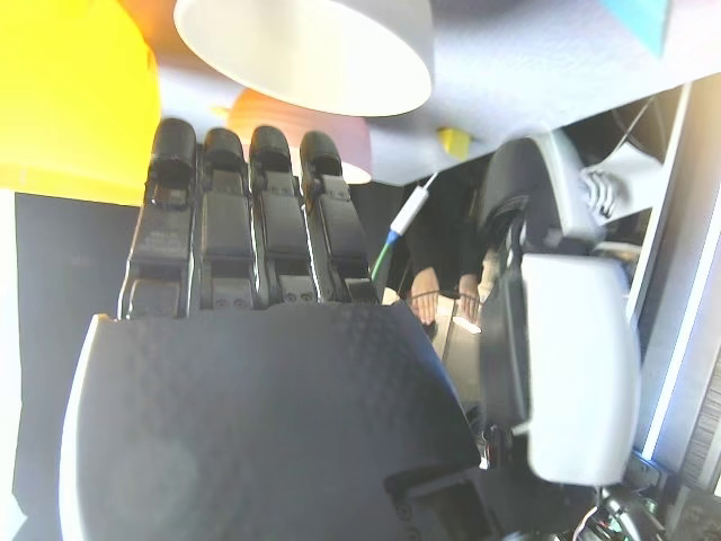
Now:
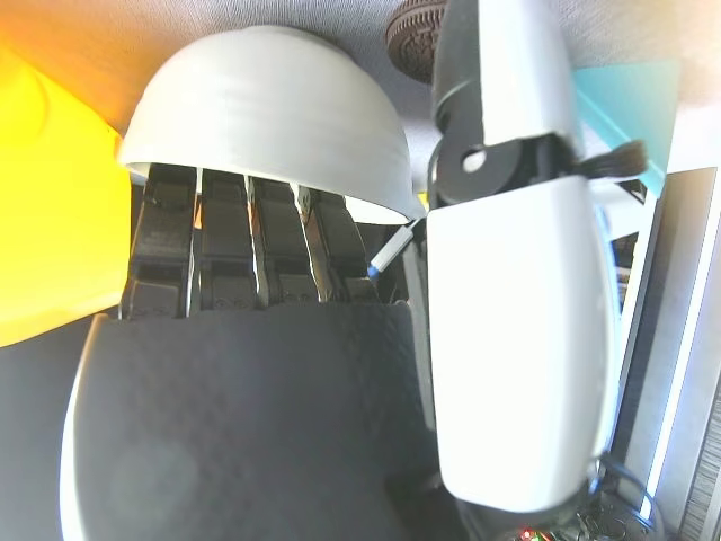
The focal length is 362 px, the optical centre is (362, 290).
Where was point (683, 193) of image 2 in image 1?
[701, 141]
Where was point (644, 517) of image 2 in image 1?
[647, 457]
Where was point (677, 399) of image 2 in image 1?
[685, 343]
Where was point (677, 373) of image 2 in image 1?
[686, 318]
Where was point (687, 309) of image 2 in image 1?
[700, 255]
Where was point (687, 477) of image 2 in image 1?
[691, 417]
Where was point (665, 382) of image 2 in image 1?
[674, 328]
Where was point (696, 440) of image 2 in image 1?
[702, 381]
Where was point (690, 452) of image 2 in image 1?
[695, 393]
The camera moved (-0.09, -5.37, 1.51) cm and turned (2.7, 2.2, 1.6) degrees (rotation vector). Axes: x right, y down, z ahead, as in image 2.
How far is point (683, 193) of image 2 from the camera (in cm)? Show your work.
Same point in image 1: (701, 141)
Lens distortion: too large to triangulate
Depth by eye ≈ 42.0 cm
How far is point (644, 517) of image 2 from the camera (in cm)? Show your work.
Same point in image 1: (647, 457)
Lens distortion: too large to triangulate
Depth by eye ≈ 38.9 cm
